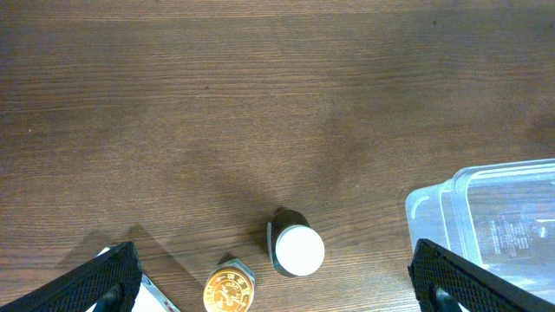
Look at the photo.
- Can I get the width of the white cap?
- approximately 1.2 in
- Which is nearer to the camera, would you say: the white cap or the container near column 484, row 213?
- the white cap
